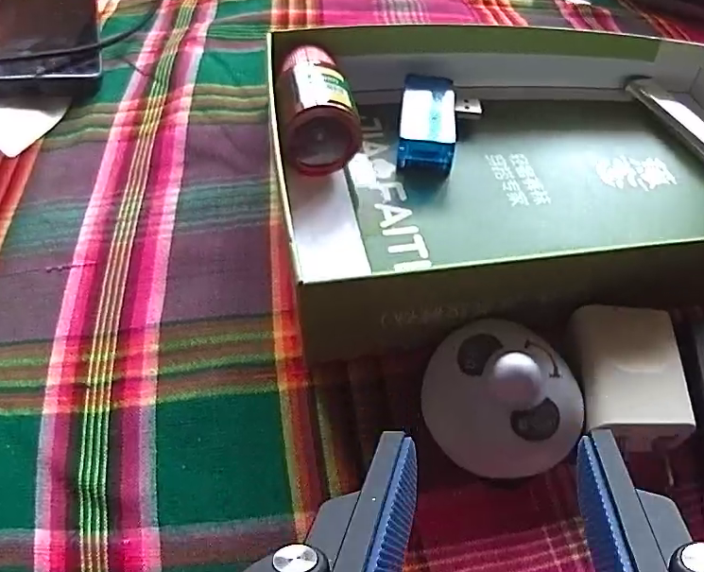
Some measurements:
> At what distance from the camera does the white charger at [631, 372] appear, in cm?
roughly 14.5 cm
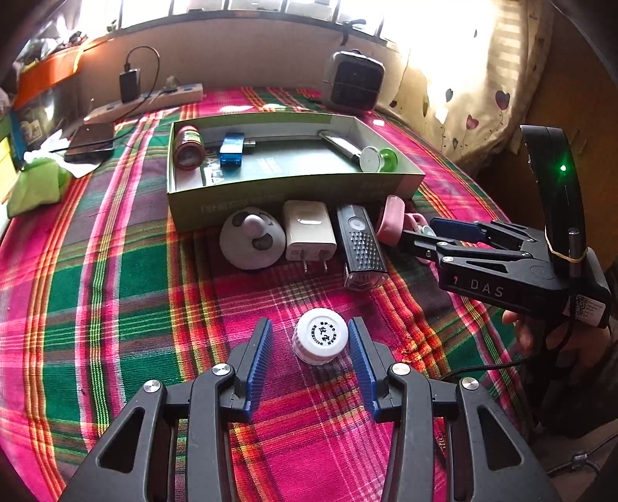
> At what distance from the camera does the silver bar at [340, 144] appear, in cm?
roughly 26.6 cm
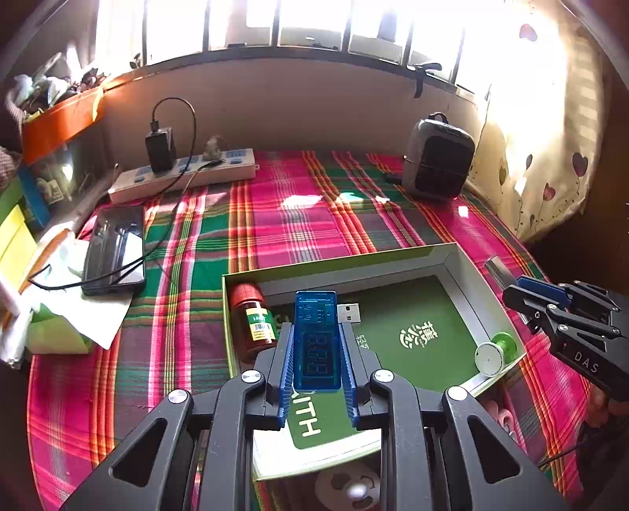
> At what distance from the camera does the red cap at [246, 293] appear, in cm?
roughly 17.4 cm
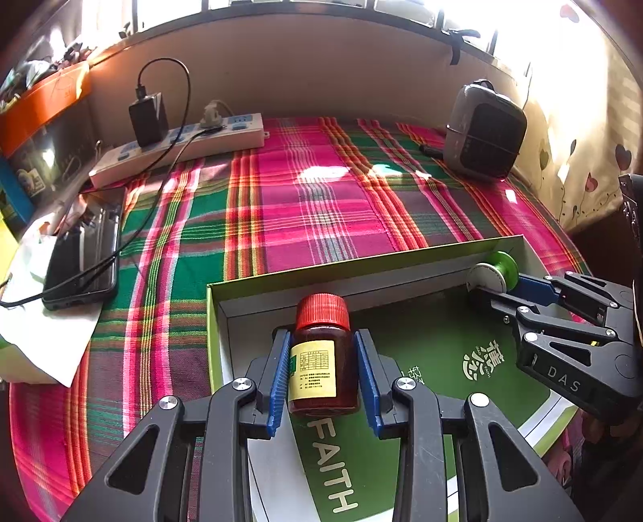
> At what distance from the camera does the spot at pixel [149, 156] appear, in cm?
roughly 22.5 cm
